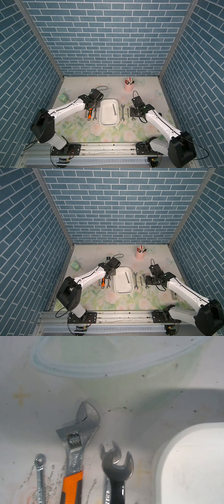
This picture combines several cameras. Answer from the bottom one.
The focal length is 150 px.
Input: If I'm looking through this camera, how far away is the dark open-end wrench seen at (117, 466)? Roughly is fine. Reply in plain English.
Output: Looks like 4 in.
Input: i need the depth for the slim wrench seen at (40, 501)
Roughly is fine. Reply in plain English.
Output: Depth: 8 in.
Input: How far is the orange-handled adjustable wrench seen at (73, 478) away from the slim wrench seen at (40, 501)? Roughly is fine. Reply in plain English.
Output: They're about 2 in apart.
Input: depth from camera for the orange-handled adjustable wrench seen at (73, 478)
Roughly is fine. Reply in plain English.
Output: I'd estimate 7 in.
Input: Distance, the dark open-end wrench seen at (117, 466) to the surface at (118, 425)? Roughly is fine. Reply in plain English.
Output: They're about 4 in apart.
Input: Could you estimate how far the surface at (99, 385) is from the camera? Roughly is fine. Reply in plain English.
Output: 8 in, roughly.
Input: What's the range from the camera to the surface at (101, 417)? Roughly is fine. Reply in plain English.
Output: I'd estimate 8 in.
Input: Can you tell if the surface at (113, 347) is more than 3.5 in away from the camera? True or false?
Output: True.
